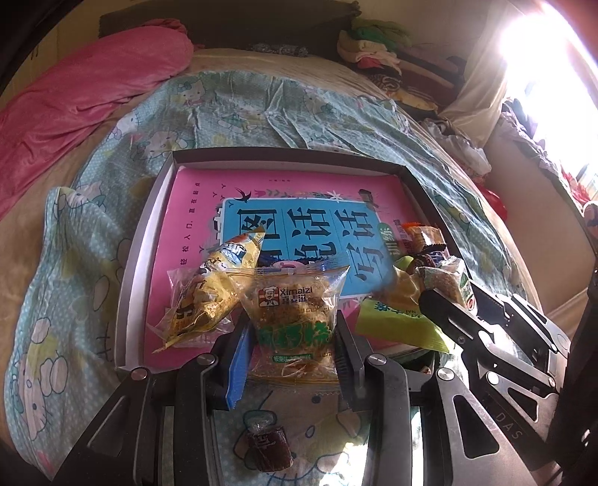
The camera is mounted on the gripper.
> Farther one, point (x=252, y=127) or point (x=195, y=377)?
Point (x=252, y=127)
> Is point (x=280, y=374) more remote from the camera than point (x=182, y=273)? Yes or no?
No
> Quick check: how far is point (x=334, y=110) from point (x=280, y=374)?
Roughly 19.4 in
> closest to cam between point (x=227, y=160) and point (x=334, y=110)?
Point (x=227, y=160)
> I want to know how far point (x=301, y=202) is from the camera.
Roughly 9.2 in
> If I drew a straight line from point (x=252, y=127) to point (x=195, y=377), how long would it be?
Roughly 14.1 in
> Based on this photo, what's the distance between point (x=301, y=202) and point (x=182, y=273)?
Roughly 5.3 in
